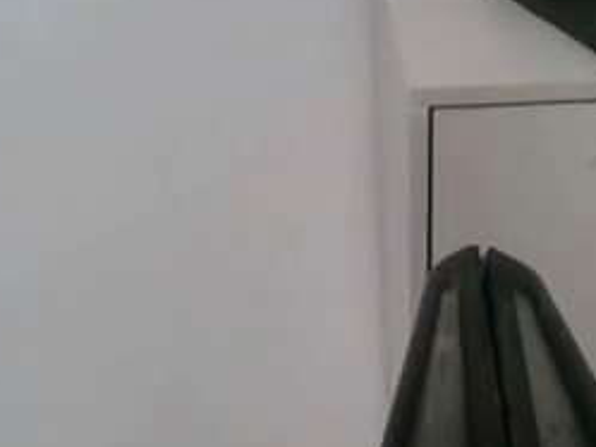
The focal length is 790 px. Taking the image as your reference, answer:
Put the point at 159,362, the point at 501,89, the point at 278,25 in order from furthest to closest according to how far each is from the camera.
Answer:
the point at 159,362, the point at 278,25, the point at 501,89

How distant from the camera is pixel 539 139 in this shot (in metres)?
0.40

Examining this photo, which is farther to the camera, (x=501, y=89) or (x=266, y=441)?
(x=266, y=441)

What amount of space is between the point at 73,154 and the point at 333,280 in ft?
0.90

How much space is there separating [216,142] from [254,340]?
23.5 centimetres

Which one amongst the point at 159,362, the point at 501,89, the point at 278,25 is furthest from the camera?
the point at 159,362

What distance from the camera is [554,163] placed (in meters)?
0.41

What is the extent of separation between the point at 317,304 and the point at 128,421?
0.28m

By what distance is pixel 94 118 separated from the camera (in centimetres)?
73.4

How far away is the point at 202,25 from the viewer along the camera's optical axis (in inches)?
27.25

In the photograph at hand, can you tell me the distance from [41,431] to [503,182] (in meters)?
0.71

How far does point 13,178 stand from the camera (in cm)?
76.2

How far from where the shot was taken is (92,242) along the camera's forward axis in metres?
0.80

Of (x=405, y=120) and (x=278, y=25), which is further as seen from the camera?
(x=278, y=25)

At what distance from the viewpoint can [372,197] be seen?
75.9cm

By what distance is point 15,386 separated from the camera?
2.927 feet

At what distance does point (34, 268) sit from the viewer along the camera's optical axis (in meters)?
0.81

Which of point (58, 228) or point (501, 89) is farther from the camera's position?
point (58, 228)

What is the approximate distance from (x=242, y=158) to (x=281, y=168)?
0.118 ft

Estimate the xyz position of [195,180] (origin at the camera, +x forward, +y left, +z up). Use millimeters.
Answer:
(762, 94, 39)

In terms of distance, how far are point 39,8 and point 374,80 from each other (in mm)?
276

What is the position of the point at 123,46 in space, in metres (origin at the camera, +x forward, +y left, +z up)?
(0.701, 0.143, 0.146)

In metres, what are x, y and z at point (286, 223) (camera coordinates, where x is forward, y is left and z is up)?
(0.785, 0.010, -0.001)
